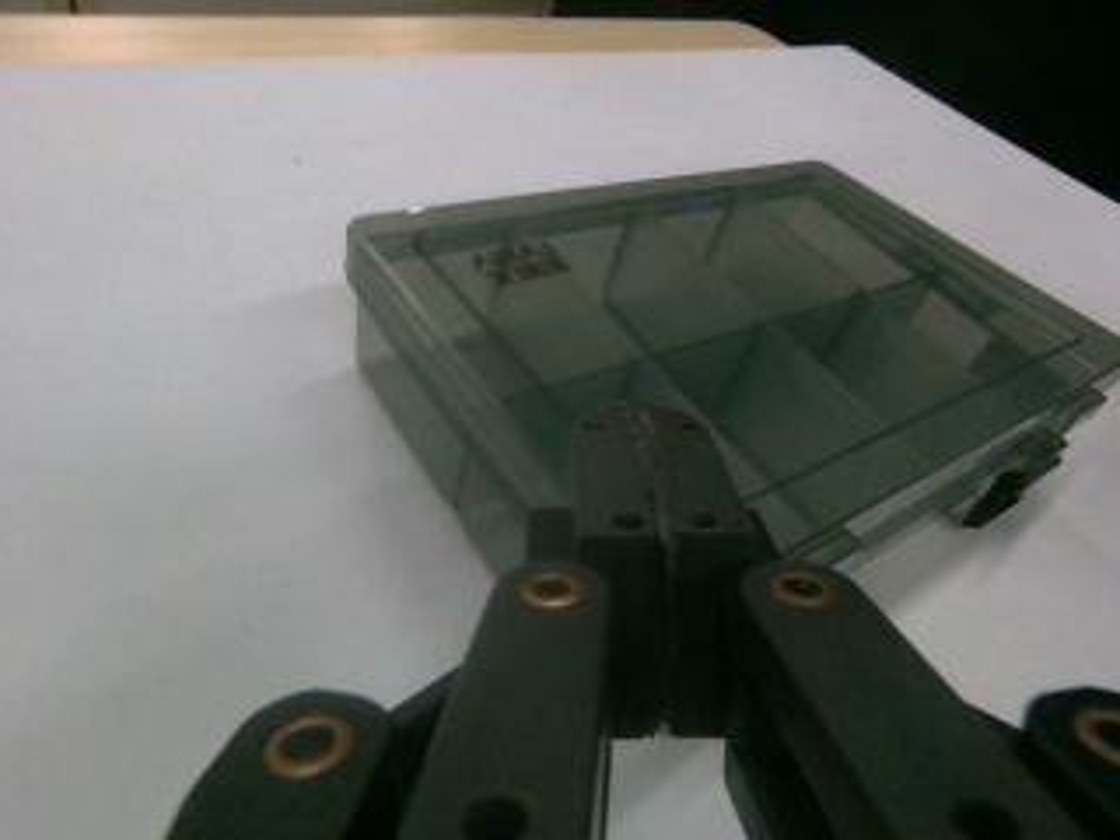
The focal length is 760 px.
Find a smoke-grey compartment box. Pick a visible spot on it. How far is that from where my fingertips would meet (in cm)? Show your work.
Where the fingertips would meet: at (621, 471), depth ≈ 11.4 cm
Smoke-grey compartment box: at (743, 299), depth ≈ 22.3 cm
Forward = object depth − fingertip depth = 22.3 − 11.4 = 10.9 cm
Right of the fingertips ≈ 4.5 cm
Down from the fingertips ≈ -4.3 cm
Straight-line distance = √(forward² + right² + down²) = √(10.9² + 4.5² + (-4.3)²) = 12.6 cm
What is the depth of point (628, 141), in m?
0.381
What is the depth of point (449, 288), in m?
0.194
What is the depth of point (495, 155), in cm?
33.6
